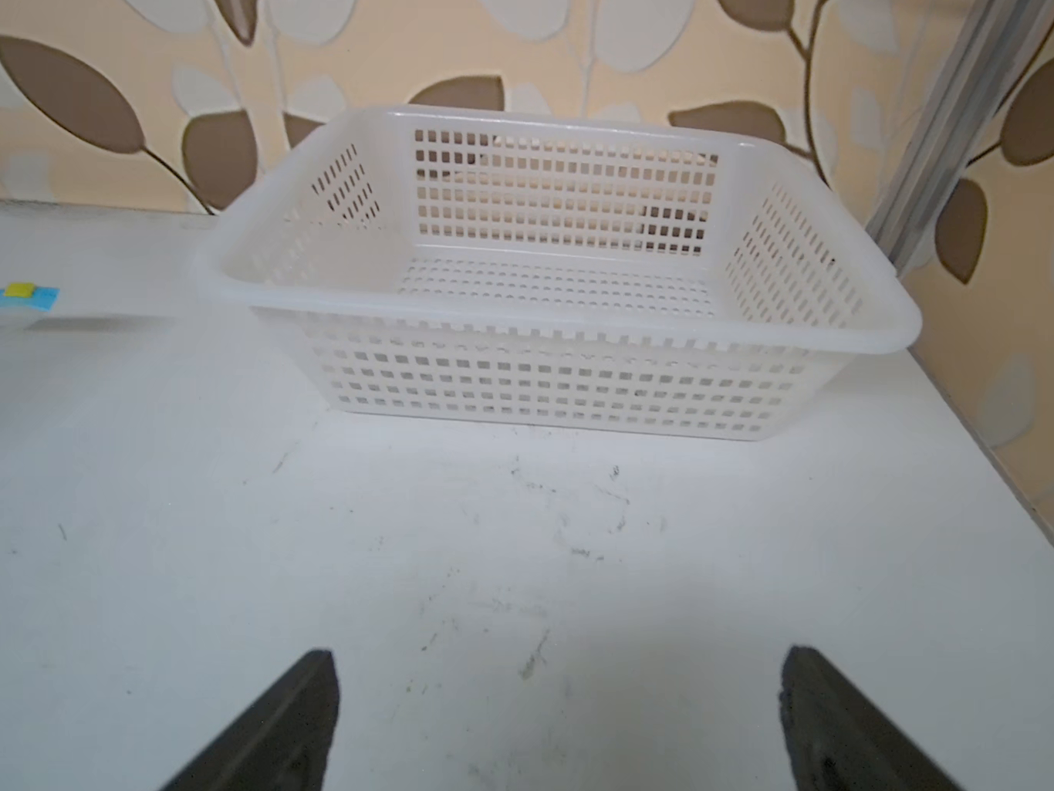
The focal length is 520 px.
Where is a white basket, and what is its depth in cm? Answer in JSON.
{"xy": [482, 266], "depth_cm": 45.3}
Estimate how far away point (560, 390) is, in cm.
28.6
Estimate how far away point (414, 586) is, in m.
0.245
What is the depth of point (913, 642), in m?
0.242
